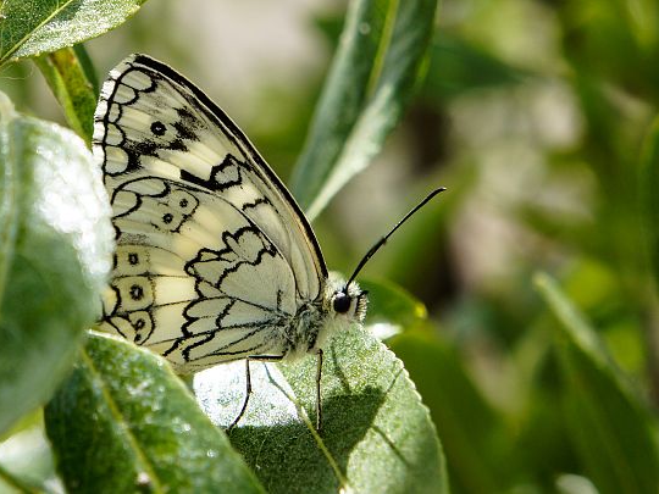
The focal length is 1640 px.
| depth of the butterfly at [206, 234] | 144 millimetres |
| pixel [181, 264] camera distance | 143 millimetres |
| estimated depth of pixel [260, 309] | 145 millimetres |
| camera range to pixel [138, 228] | 142 millimetres |
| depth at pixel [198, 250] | 143 millimetres |
